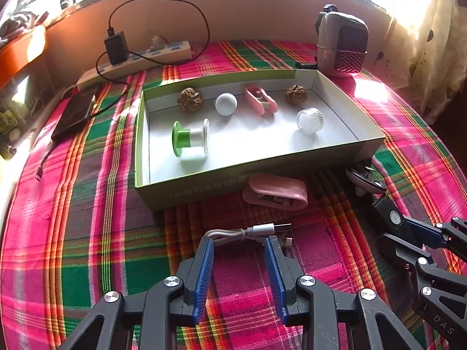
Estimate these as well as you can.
Query: How do the white ball and the cloth compare, which is closer to the camera?
(A) the white ball
(B) the cloth
Result: B
Query: What's the white ball's width in cm?
Result: 2.5 cm
